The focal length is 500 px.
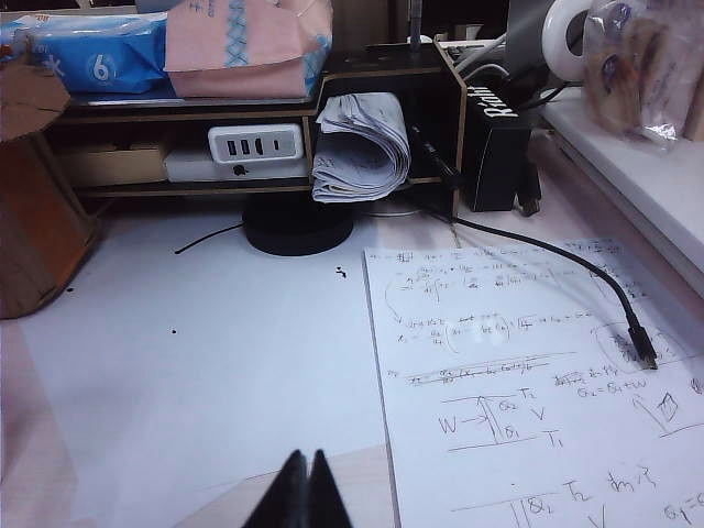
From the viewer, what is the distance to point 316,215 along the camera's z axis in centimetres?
43.6

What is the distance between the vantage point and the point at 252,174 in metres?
0.439

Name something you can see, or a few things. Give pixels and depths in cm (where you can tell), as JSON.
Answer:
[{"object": "shelf", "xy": [260, 112], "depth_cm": 40.2}, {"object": "handwritten sheet", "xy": [528, 375], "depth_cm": 29.6}, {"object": "black cable", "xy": [604, 276]}]

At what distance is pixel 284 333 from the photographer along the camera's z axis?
0.336m

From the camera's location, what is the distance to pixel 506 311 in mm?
346

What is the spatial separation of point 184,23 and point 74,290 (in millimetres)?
221

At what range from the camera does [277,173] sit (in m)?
0.438

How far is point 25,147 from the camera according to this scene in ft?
1.130

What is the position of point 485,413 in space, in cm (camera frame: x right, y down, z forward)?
(7.0, 8.2, 27.4)

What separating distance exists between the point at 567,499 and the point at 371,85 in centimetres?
39.2

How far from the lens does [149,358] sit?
1.056ft

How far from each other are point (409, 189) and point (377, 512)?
32.5cm

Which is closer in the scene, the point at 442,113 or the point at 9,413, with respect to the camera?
the point at 9,413

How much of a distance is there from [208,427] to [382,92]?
13.66 inches

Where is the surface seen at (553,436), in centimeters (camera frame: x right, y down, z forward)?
(10.1, 9.0, 26.0)

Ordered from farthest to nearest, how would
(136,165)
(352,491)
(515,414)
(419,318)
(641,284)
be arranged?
(136,165), (641,284), (419,318), (515,414), (352,491)

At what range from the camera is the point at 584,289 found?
0.364 meters

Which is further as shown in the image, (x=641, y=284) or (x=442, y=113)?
(x=442, y=113)
